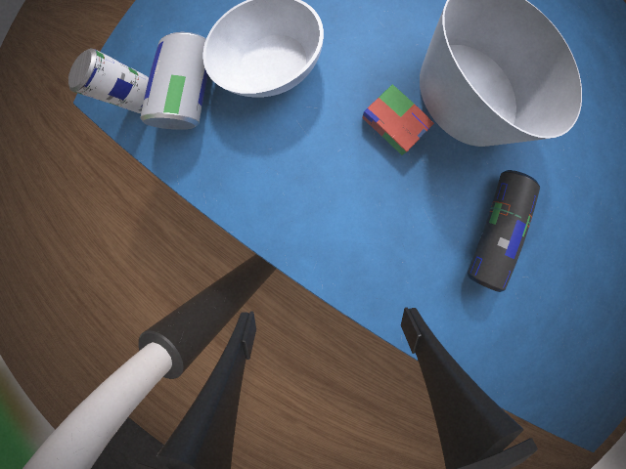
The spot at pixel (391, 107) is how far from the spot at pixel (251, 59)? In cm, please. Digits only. 18.4
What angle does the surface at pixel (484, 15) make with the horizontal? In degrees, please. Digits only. 85
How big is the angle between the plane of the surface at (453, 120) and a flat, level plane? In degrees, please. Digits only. 85
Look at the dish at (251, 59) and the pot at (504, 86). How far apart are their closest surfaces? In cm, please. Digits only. 10.7
